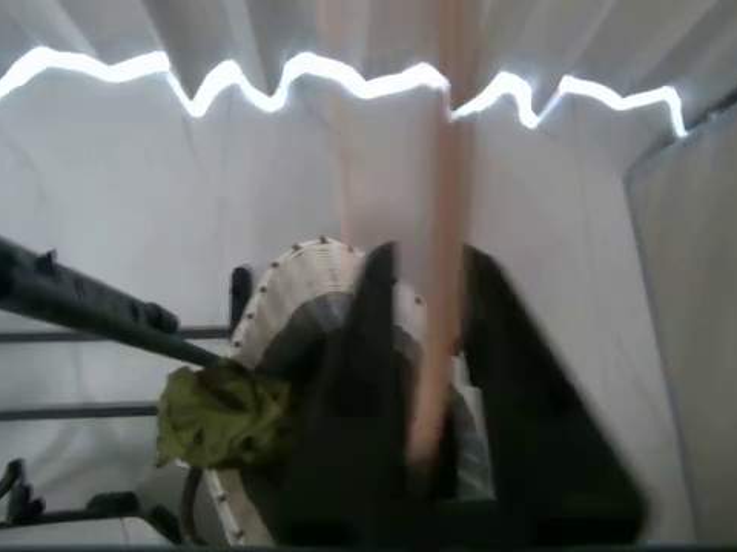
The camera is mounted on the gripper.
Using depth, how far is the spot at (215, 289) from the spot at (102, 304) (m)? Just about 0.65 m.
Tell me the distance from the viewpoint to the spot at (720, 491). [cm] 90 cm or so.
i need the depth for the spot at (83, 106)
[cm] Maybe 108 cm.
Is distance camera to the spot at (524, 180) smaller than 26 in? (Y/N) N
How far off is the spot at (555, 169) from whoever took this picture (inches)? I'd say 44 in.
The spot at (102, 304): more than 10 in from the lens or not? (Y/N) Y
